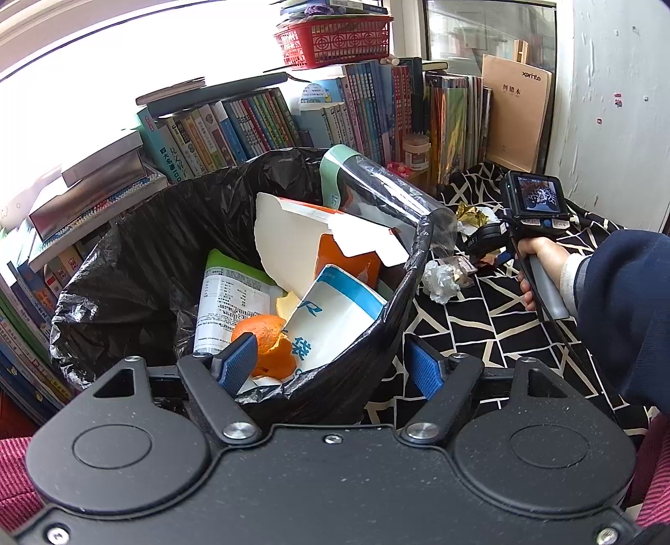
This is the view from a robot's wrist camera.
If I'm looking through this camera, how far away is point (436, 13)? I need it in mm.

599

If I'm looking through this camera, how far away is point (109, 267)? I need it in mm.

226

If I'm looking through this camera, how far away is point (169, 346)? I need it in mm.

273

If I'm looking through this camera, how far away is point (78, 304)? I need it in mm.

181

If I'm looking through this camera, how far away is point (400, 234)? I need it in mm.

230

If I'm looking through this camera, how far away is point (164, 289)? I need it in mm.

288

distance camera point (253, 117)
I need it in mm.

409

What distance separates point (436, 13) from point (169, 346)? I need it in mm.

921

